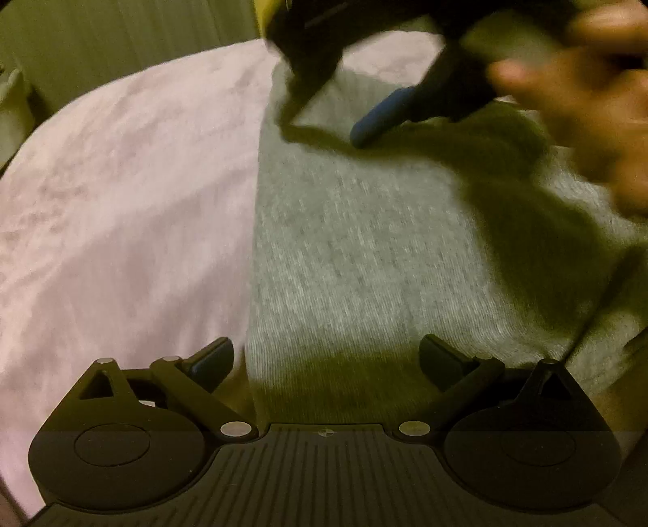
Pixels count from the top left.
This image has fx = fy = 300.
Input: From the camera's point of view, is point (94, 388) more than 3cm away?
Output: Yes.
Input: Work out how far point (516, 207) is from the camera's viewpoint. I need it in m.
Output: 0.156m.
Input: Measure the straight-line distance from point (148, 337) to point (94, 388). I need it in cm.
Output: 10.2cm.
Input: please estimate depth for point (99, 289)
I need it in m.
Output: 0.182m.
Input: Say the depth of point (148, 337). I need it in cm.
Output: 16.4cm.
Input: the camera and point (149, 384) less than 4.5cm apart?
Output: No.
